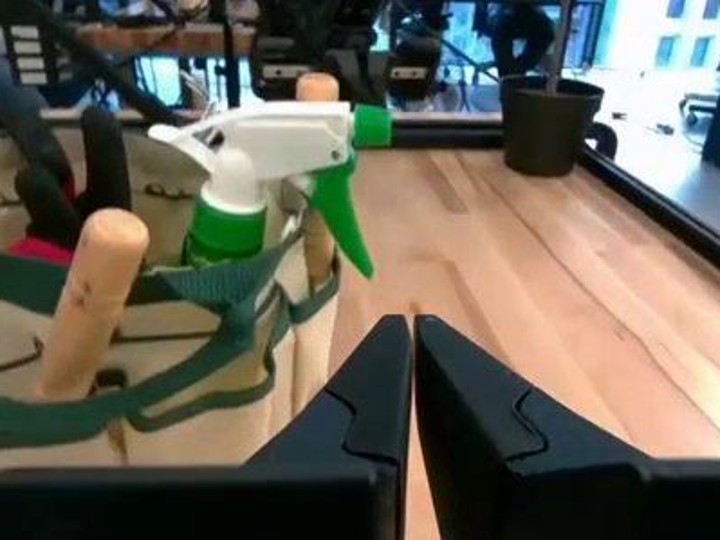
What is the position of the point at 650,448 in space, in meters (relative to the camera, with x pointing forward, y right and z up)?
(0.320, 0.158, -0.097)

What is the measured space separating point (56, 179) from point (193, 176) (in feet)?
0.209

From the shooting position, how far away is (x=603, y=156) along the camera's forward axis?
707mm

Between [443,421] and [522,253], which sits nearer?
[443,421]

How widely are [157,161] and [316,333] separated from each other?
12.4 centimetres

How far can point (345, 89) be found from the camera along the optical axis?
0.520m

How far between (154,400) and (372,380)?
13.3 cm

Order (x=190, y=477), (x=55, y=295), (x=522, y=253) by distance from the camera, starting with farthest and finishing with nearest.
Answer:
(x=522, y=253) > (x=55, y=295) > (x=190, y=477)

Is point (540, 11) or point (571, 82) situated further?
point (540, 11)

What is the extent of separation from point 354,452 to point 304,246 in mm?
205

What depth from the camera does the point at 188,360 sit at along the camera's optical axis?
0.612ft

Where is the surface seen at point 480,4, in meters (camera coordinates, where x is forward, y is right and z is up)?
(4.115, 0.866, 1.895)

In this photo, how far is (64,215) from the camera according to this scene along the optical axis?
26.3cm

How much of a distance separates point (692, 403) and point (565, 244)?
0.683ft

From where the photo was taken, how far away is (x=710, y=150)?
10.921ft

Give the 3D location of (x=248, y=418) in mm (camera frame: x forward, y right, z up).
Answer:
(220, -41, -54)

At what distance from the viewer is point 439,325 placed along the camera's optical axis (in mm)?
101

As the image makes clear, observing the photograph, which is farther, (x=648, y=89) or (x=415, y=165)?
(x=648, y=89)

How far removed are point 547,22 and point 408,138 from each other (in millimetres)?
4004

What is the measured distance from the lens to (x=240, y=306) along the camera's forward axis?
176 millimetres

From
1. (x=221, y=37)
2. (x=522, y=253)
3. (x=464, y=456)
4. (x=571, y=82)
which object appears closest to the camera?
(x=464, y=456)

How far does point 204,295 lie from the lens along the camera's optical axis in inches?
7.15

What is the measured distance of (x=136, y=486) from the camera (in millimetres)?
35
